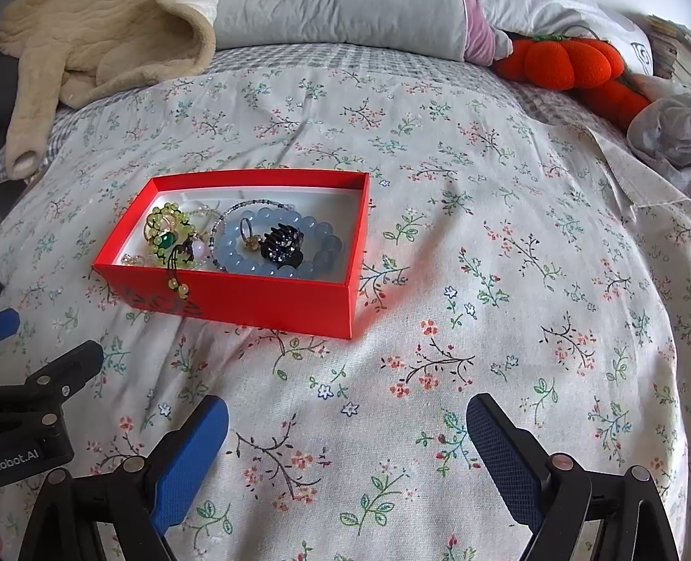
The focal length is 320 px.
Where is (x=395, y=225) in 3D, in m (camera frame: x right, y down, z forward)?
(0.040, -0.045, 0.249)

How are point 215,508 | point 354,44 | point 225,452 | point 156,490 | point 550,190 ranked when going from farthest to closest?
point 354,44, point 550,190, point 225,452, point 215,508, point 156,490

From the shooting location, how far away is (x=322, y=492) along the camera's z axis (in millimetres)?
133

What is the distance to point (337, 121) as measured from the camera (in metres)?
0.373

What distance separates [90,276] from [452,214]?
32.3 centimetres

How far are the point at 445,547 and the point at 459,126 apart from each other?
43.2 centimetres

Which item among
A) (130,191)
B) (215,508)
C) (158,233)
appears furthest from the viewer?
(130,191)

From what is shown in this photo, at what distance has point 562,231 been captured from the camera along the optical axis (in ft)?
0.833

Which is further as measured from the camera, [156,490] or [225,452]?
[225,452]

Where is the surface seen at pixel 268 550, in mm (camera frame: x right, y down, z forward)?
(-39, 131, 109)

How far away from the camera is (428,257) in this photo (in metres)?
0.227

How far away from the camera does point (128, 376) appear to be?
6.87 inches

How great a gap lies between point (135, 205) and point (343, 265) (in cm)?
17.2

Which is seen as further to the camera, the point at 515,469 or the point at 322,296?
the point at 322,296

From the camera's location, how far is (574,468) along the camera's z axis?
0.056 m

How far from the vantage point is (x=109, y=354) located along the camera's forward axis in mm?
180

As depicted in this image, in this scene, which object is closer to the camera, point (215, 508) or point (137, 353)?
point (215, 508)

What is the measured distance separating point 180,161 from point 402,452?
0.376 metres

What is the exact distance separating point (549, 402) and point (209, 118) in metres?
0.512

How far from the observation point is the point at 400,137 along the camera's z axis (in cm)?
35.8

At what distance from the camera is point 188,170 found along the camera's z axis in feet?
0.977

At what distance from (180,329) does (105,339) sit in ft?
0.230

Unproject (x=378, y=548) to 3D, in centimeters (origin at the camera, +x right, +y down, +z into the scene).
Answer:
(1.7, 13.4, 11.5)
